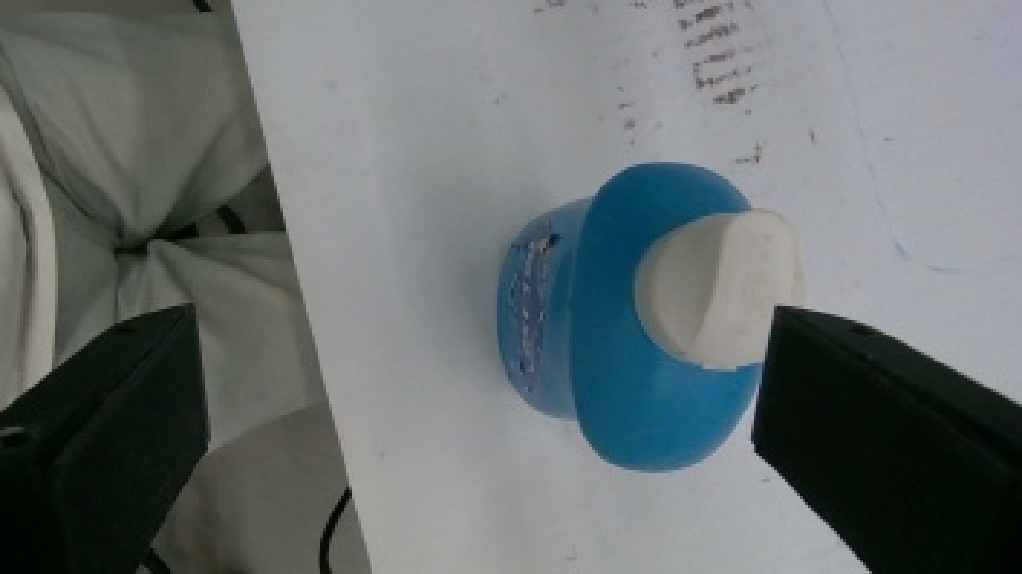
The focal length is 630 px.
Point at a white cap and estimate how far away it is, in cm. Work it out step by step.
Position in the image: (720, 272)
Endpoints: (707, 216), (732, 367)
Span in pixels = √((732 − 707)² + (367 − 216)²) = 153 px
True span ≈ 3.2 cm
Distance from the camera = focal length × true span / span in pixels = 630 × 3.2 / 153 = 13.2 cm
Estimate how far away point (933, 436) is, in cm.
6.7
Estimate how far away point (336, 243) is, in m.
0.323
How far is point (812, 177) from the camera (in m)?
0.324
